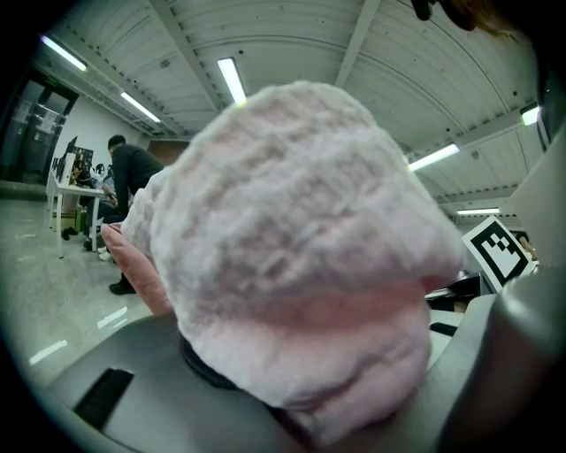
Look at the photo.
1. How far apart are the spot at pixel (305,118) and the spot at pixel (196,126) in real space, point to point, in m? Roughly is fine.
4.45 metres.
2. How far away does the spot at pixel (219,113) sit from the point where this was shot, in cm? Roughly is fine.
197 centimetres.
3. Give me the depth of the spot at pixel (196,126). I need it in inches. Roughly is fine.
107 inches.
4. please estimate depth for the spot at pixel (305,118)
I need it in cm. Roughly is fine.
6 centimetres.
